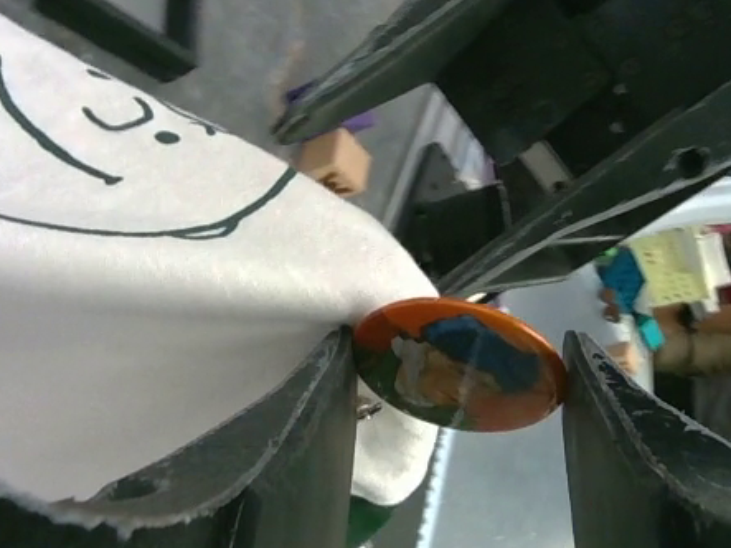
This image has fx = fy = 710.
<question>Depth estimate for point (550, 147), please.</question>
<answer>About 22.1 cm from the camera.</answer>
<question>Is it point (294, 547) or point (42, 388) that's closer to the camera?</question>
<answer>Point (294, 547).</answer>
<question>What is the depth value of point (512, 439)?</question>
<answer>Depth: 57.8 cm.</answer>
